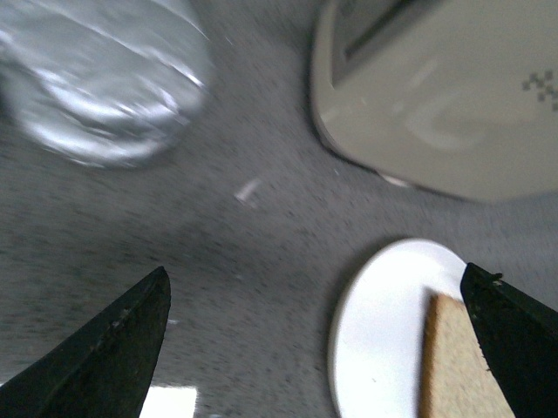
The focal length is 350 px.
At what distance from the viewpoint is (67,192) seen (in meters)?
0.20

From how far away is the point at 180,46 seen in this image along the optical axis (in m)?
0.20

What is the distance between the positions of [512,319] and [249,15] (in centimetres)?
29.5

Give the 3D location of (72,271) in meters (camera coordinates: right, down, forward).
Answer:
(-0.111, 0.031, 0.187)

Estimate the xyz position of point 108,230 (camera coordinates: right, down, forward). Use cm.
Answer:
(-9.8, 0.9, 20.0)

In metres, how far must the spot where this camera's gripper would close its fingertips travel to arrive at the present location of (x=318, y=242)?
0.17

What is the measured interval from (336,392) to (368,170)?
0.601 ft

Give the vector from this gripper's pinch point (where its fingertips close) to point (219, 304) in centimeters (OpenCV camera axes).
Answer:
(-4.8, 3.9, 11.9)

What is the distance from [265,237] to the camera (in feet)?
0.81

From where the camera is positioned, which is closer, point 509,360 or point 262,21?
point 509,360

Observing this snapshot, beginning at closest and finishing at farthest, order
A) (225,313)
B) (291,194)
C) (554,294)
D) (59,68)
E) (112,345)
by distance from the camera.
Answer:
(112,345) → (59,68) → (225,313) → (291,194) → (554,294)

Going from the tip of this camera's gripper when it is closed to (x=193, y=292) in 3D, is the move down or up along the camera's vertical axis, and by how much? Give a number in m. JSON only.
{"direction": "down", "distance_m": 0.030}

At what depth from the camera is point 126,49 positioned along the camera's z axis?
182 mm

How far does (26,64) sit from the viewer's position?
166mm

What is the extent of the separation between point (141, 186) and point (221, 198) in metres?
0.05

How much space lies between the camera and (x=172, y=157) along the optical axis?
0.23 meters

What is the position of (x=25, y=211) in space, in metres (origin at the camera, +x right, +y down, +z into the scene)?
(-0.135, -0.002, 0.184)

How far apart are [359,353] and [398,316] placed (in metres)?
0.05

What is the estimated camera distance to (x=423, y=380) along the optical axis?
27.1 centimetres

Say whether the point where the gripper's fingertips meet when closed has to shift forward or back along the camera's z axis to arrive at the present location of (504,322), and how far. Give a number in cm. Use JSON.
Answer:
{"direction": "back", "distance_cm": 1.8}

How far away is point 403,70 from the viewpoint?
197mm

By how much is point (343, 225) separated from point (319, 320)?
78 millimetres

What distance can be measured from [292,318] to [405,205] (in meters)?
0.16

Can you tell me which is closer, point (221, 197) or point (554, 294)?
point (221, 197)

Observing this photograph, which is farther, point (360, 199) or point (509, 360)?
point (360, 199)

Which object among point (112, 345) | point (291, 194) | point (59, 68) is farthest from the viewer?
point (291, 194)

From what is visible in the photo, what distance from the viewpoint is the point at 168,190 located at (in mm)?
223
